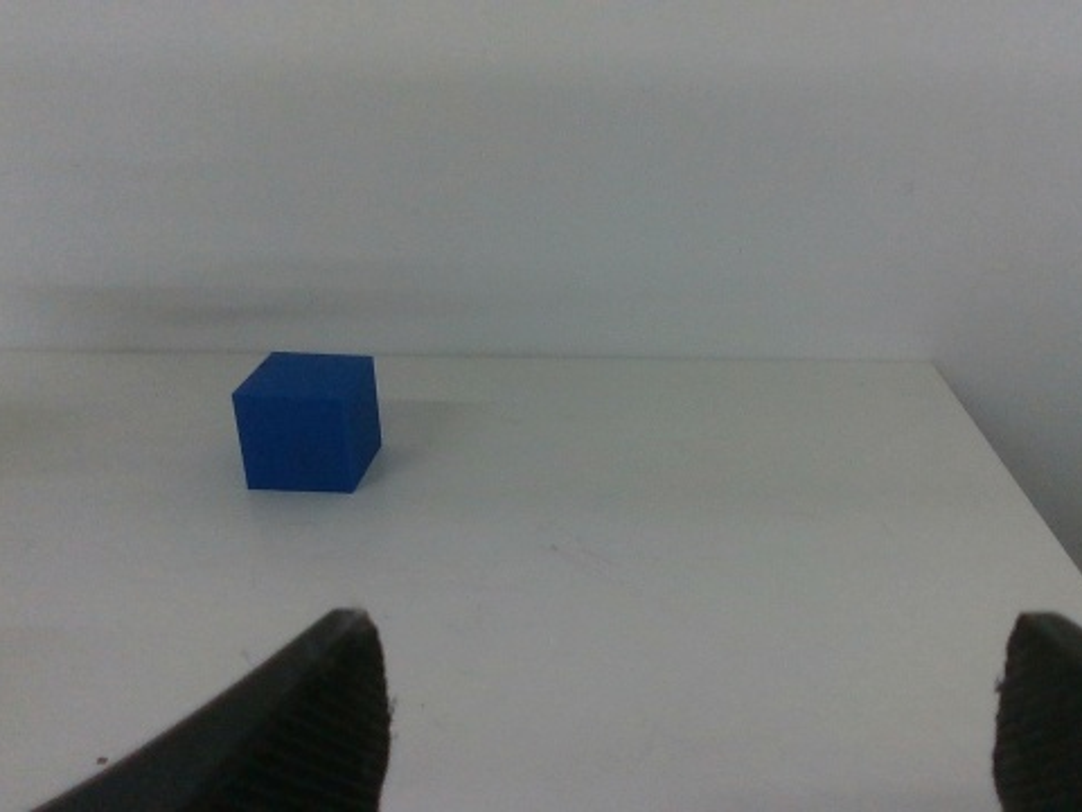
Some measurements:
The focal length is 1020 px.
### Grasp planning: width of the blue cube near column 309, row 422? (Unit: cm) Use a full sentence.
The true width of the blue cube near column 309, row 422 is 7.0 centimetres.

